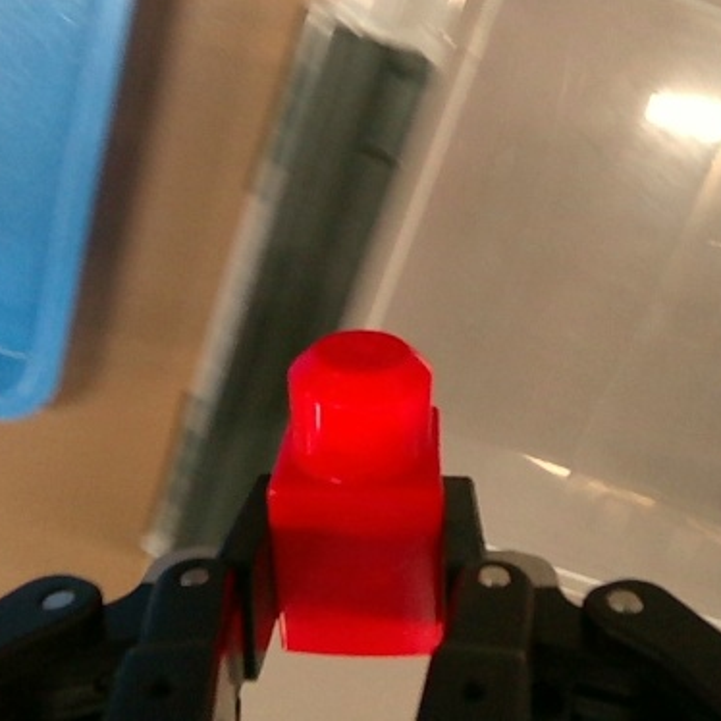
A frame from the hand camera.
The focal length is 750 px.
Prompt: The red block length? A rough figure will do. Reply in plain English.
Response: About 6 cm, I think.

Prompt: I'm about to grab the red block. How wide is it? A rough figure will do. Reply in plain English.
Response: About 3 cm.

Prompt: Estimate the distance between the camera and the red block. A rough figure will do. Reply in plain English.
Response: The red block sits about 13 cm away.

